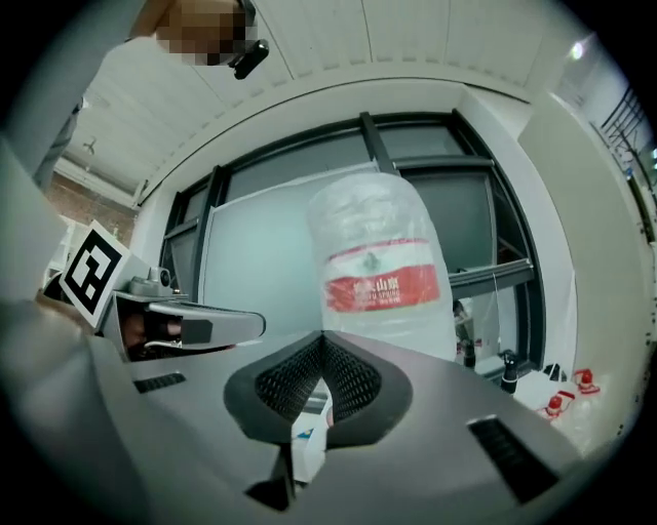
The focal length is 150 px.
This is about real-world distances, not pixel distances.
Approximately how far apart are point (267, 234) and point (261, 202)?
31.4 cm

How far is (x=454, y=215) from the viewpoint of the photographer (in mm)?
841

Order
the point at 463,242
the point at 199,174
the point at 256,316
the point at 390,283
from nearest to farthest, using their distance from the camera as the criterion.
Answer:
the point at 256,316, the point at 390,283, the point at 463,242, the point at 199,174

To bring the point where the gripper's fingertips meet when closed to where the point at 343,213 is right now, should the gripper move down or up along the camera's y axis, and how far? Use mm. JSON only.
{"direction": "up", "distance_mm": 131}

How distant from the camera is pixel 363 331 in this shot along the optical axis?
0.695ft

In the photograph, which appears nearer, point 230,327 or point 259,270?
point 230,327

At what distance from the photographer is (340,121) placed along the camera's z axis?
1.136m

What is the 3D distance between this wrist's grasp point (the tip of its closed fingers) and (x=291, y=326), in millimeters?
924

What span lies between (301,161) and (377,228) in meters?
1.374

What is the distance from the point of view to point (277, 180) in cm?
127.6

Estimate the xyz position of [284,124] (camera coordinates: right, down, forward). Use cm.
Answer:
(-38.9, -122.3, 111.8)

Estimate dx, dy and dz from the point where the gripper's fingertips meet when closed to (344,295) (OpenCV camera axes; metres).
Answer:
(0.033, 0.006, 0.133)

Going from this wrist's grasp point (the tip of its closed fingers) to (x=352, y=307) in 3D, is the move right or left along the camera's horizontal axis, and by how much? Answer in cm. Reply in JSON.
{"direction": "right", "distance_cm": 4.5}

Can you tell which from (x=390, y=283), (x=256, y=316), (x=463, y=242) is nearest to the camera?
(x=256, y=316)

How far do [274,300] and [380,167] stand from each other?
44.59 inches

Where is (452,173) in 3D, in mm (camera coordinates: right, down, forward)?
(889, -609, 846)

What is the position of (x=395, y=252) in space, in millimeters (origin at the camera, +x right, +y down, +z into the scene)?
(99, -9, 215)

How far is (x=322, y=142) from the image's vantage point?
4.156ft

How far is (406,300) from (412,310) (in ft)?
0.054

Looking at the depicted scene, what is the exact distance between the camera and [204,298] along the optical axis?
114.2 centimetres

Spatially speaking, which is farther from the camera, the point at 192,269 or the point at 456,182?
the point at 192,269

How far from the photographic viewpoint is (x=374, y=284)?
0.215 metres

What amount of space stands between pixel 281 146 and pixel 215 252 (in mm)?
1203

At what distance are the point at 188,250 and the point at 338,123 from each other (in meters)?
2.020

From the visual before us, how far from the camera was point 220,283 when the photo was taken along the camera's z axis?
1124 millimetres

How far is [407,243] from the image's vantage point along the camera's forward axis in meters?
0.218
